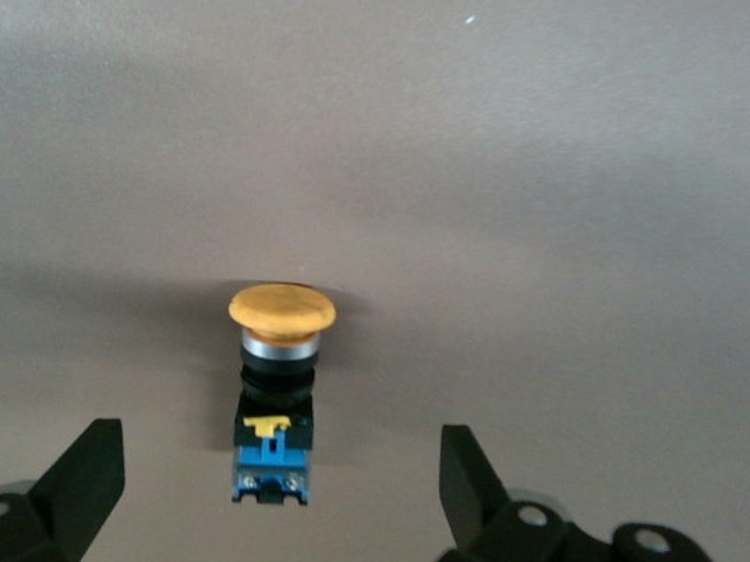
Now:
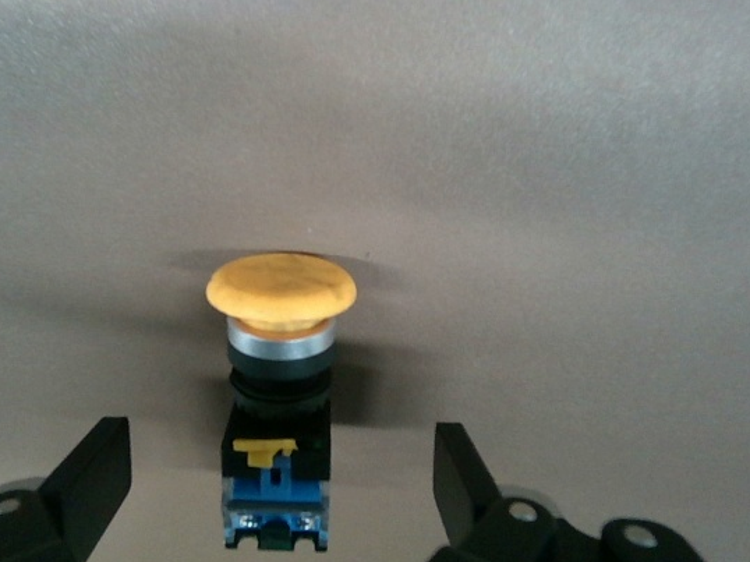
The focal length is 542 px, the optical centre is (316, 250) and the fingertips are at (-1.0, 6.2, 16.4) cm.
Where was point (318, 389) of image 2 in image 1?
[308, 382]
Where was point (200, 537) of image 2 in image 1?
[208, 493]
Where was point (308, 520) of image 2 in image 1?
[294, 481]
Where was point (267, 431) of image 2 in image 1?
[267, 411]
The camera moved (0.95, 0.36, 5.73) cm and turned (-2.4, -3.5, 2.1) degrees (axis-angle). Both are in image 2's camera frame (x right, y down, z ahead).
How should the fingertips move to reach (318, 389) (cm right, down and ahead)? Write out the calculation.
Same point in image 1: (308, 382)
Lens distortion: small
Without the rotation = (308, 382) rotated by (2.4, 3.5, -2.1) degrees = (345, 358)
Parallax in y = 358 - 389 = -31 px
Pixels from centre = 358 - 250 = 108 px
Depth = (focal length * move down - pixels from centre * move ahead) / parallax = (542 * 0.36 - 108 * 5.73) / (-31) = (195.12 - 618.84) / (-31) = -423.72 / (-31) = 13.7 cm
Right of the camera = (x - centre x) * depth / focal length = (318 - 316) * 13.7 / 542 = 0.1 cm
Down from the camera = (y - centre y) * depth / focal length = (389 - 250) * 13.7 / 542 = 3.5 cm
Offset = (right, down, depth) - fingertips = (0.1, 3.5, 13.7) - (-1.0, 6.2, 16.4) = (1.1, -2.7, -2.7) cm
Is that point where the fingertips would close? no
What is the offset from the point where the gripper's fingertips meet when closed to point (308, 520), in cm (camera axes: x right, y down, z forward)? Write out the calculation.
Same point in image 1: (294, 481)
Lens distortion: small
Without the rotation = (294, 481) rotated by (2.4, 3.5, -2.1) degrees = (335, 455)
Parallax in y = 455 - 520 = -65 px
Pixels from centre = 455 - 250 = 205 px
Depth = (focal length * move down - pixels from centre * move ahead) / parallax = (542 * 0.36 - 205 * 5.73) / (-65) = (195.12 - 1174.65) / (-65) = -979.53 / (-65) = 15.1 cm
Right of the camera = (x - centre x) * depth / focal length = (308 - 316) * 15.1 / 542 = -0.2 cm
Down from the camera = (y - centre y) * depth / focal length = (520 - 250) * 15.1 / 542 = 7.5 cm
Offset = (right, down, depth) - fingertips = (-0.2, 7.5, 15.1) - (-1.0, 6.2, 16.4) = (0.8, 1.3, -1.3) cm
Is that point where the fingertips would close? maybe
